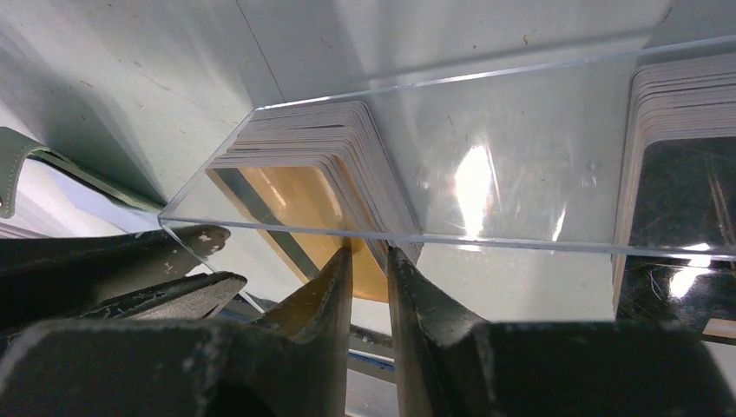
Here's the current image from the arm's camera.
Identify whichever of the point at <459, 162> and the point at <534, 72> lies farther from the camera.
The point at <459, 162>.
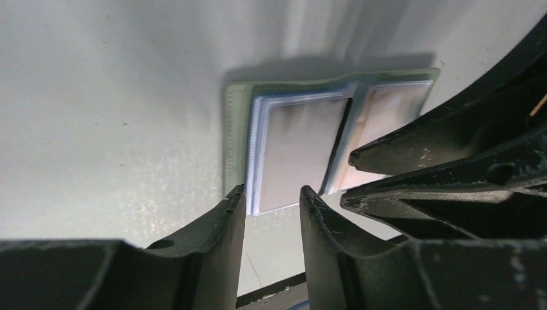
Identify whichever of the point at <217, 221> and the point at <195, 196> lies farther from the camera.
The point at <195, 196>.
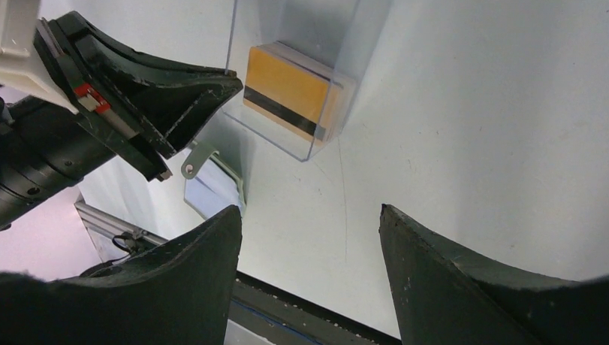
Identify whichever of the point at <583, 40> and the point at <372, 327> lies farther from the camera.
The point at <372, 327>.
